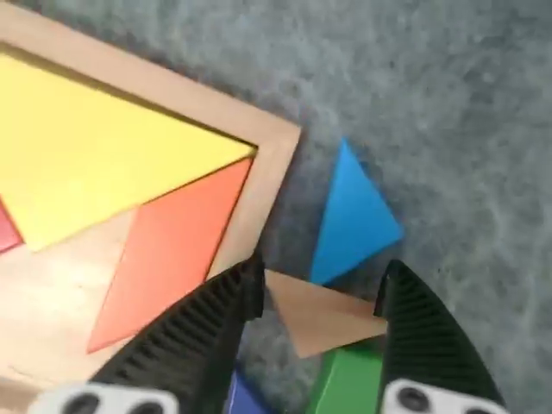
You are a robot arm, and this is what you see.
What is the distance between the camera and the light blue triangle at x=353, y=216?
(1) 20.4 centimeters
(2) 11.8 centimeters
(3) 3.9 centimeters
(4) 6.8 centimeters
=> (2) 11.8 centimeters
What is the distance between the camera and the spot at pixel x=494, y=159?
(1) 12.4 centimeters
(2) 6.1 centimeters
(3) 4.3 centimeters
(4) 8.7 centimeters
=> (1) 12.4 centimeters
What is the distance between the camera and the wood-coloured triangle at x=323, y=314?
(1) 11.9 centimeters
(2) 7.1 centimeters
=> (1) 11.9 centimeters
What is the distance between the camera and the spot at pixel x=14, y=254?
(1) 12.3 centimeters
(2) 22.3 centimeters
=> (1) 12.3 centimeters
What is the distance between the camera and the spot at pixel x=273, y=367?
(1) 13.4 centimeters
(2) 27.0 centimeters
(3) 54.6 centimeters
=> (1) 13.4 centimeters
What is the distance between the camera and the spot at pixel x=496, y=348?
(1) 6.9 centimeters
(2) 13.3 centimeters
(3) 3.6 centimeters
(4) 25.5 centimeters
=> (2) 13.3 centimeters
